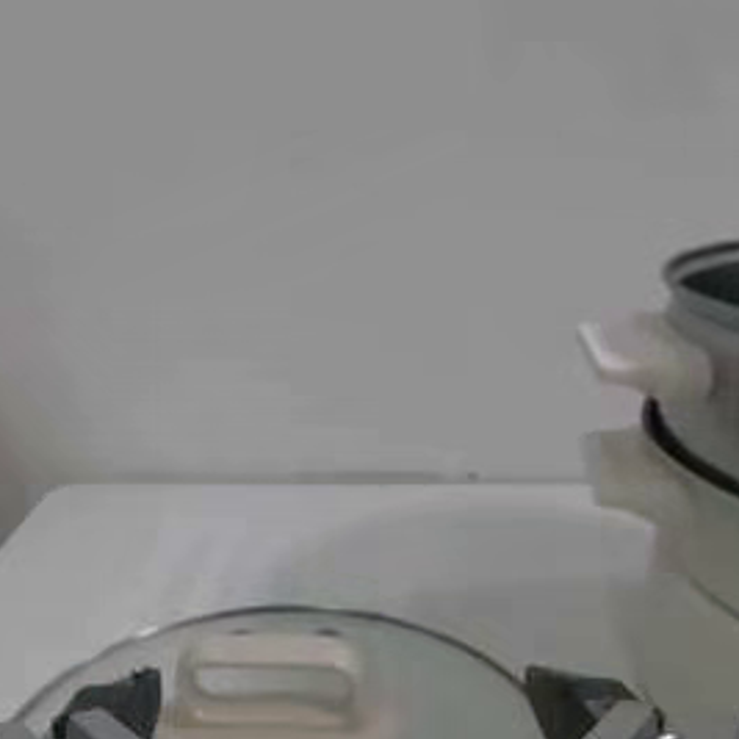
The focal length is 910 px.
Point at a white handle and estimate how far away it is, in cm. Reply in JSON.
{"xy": [643, 358], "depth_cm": 38.7}
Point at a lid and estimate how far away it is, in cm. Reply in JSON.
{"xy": [300, 687], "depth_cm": 42.7}
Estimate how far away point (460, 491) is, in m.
0.738
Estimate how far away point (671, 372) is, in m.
0.380
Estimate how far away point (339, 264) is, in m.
0.710
